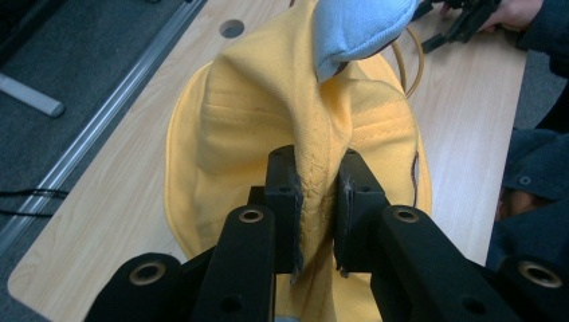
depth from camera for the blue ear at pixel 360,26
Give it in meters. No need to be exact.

The depth is 0.08m.

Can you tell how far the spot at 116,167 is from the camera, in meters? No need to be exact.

Close to 0.48m.

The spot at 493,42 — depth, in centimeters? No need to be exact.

Its depth is about 51cm.

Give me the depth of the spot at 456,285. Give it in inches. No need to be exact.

I'd estimate 2in.

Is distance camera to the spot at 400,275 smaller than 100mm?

Yes.

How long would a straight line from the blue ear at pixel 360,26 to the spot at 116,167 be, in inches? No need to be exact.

approx 20in

